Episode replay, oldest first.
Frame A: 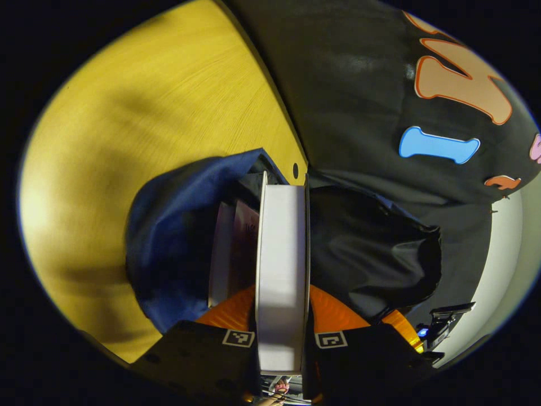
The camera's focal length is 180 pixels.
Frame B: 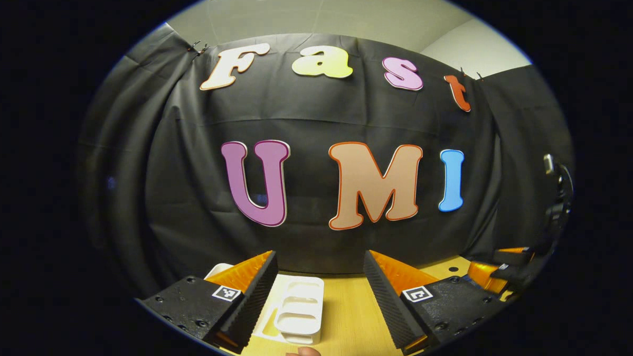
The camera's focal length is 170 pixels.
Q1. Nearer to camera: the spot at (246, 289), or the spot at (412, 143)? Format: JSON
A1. {"value": "spot at (246, 289)"}

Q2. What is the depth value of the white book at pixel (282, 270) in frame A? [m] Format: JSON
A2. {"value_m": 0.095}

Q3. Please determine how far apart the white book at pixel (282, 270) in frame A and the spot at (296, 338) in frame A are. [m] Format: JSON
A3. {"value_m": 0.049}

